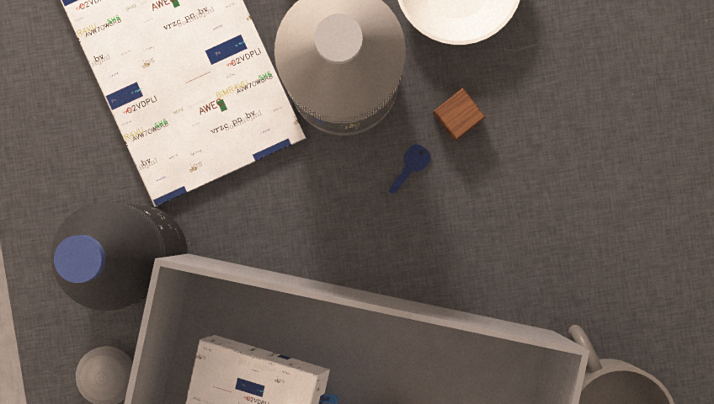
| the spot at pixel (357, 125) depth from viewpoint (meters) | 1.26 |
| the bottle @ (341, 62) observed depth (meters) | 1.06 |
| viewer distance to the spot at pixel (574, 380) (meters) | 1.15 |
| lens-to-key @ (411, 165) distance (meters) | 1.36 |
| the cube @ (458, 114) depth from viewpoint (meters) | 1.34 |
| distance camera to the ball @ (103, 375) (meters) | 1.32 |
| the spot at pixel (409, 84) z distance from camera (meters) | 1.37 |
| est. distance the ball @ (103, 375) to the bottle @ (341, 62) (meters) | 0.39 |
